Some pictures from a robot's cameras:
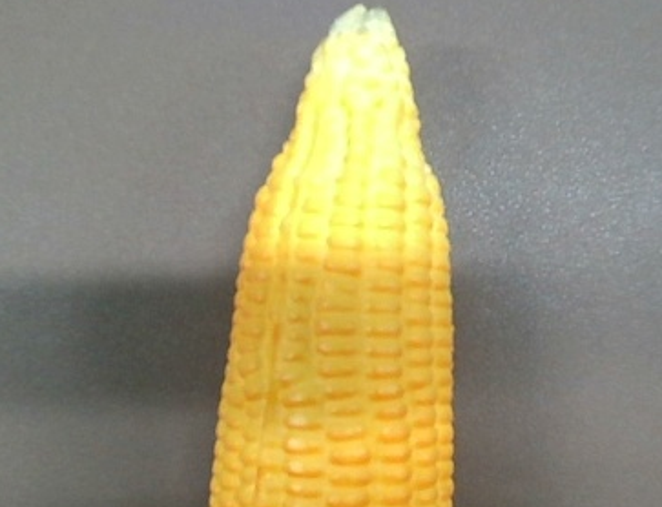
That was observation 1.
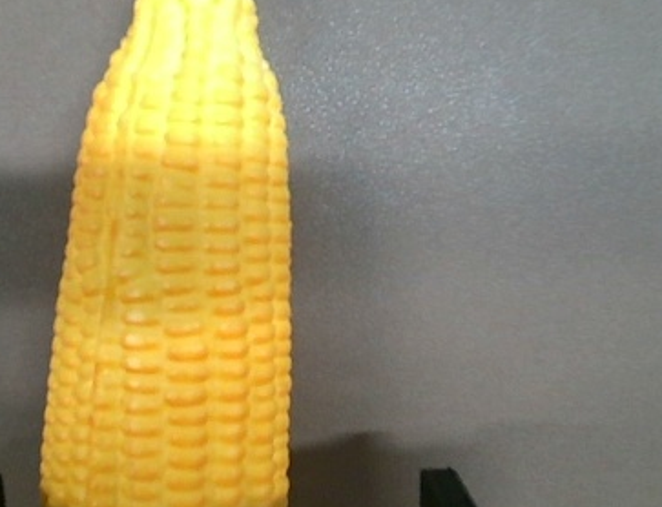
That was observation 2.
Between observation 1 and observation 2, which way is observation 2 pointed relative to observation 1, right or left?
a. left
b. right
b
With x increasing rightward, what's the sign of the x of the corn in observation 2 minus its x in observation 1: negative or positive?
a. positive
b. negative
b
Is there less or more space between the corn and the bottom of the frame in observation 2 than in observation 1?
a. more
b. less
a
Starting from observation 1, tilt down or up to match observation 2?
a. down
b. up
a
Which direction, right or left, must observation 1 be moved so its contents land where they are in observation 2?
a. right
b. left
b
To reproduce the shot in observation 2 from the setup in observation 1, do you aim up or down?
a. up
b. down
b
